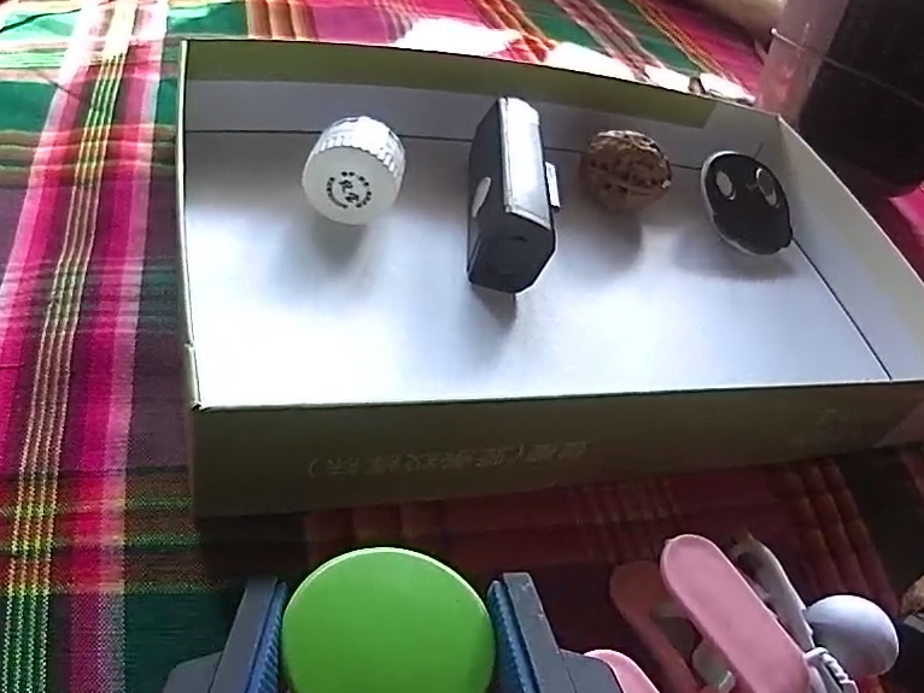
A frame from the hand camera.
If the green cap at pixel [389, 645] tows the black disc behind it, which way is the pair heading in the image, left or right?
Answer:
left
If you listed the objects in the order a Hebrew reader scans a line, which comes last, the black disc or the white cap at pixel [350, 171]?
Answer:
the white cap
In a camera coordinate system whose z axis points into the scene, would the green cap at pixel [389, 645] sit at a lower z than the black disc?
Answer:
yes
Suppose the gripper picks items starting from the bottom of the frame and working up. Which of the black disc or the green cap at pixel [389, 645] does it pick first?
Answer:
the green cap
